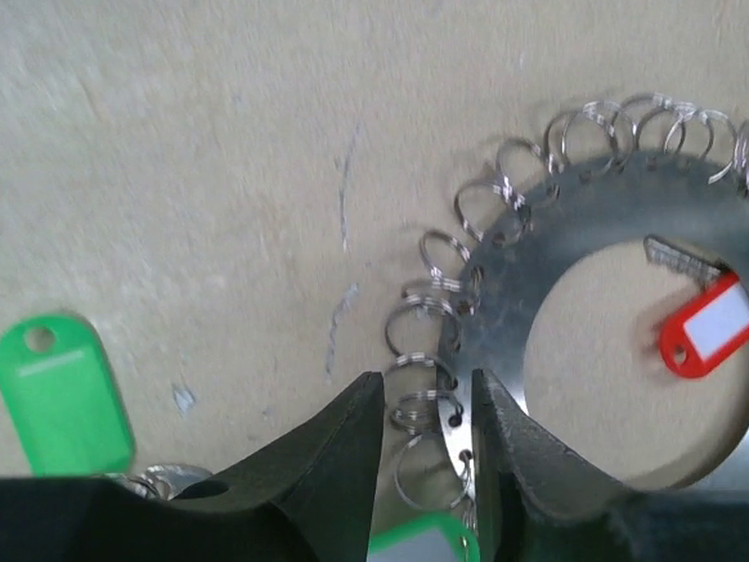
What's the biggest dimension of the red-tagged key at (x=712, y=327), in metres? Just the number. 0.037
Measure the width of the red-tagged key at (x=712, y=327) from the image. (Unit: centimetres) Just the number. 2.3
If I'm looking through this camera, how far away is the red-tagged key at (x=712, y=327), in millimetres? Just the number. 183
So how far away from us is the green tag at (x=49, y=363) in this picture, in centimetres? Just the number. 13.5
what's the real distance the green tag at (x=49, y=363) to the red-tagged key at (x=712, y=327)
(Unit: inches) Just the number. 7.5
